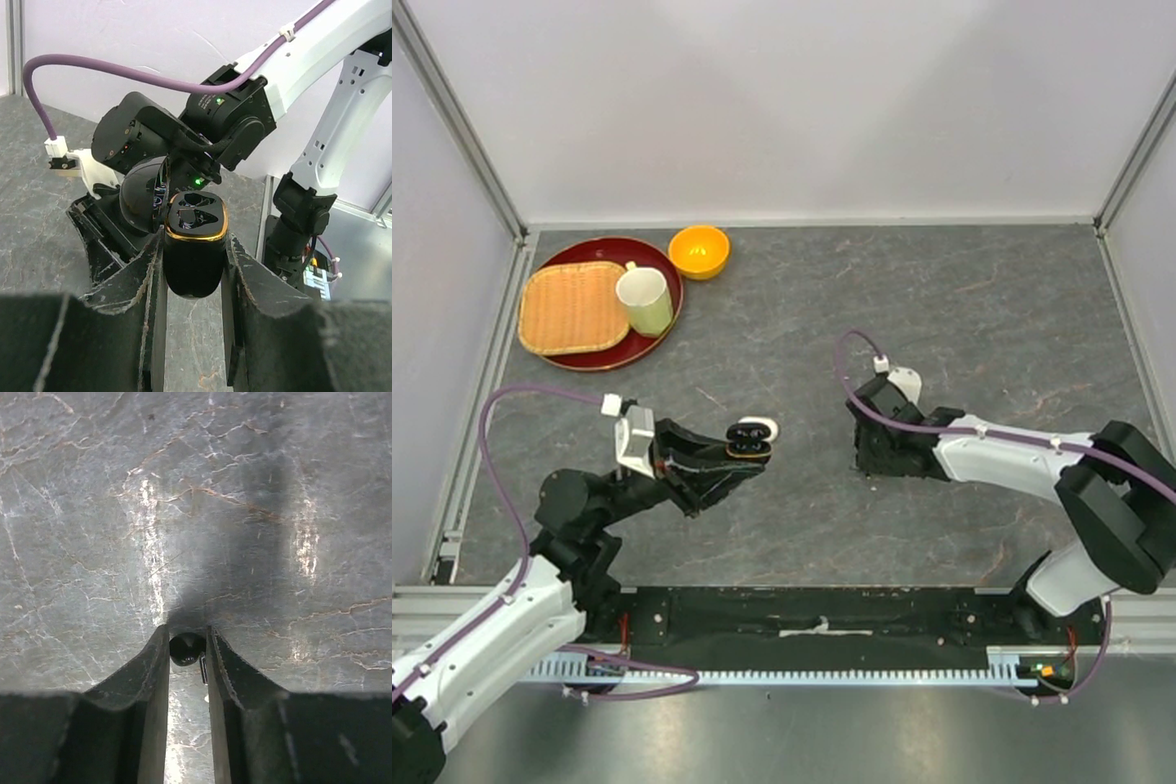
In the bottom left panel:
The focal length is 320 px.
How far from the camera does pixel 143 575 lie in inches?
5.82

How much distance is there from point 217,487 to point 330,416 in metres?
0.047

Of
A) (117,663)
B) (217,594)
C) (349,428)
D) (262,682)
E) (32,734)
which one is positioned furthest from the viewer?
(117,663)

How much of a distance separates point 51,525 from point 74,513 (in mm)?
14

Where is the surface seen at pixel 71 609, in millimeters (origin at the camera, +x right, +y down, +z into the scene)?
(-63, 11, 161)

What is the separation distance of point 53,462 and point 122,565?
0.174ft

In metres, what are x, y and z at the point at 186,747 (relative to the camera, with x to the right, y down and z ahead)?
(-0.005, 0.090, 0.180)

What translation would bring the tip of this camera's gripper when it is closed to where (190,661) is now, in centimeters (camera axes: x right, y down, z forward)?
(0.0, 1.4, 0.3)

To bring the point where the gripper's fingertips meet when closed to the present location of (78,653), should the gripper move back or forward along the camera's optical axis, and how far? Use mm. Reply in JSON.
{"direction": "forward", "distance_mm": 21}

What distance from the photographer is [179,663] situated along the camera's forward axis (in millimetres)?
153

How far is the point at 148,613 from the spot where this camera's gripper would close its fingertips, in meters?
0.022

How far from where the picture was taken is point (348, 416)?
11.3cm

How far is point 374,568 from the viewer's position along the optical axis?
0.129 metres

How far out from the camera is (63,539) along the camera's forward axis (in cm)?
14.8

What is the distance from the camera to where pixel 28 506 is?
146mm

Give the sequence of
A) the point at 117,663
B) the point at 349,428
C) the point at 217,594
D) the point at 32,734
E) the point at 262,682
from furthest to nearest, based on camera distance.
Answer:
the point at 117,663 > the point at 217,594 > the point at 349,428 > the point at 262,682 > the point at 32,734

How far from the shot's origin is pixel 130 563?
0.482 feet

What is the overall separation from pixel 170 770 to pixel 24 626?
0.119 meters

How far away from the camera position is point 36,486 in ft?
0.465

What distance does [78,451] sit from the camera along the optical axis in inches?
5.25

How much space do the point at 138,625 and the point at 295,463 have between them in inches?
3.95

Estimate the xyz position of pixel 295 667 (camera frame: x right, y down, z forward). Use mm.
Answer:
(47, 38, 151)

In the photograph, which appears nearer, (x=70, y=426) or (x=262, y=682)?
(x=262, y=682)

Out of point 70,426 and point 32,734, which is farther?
point 70,426

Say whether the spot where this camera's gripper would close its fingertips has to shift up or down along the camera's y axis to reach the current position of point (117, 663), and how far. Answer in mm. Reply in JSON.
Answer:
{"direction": "down", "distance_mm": 19}

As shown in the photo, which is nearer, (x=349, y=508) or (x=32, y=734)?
(x=32, y=734)

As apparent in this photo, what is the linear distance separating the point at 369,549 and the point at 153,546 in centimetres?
9.0
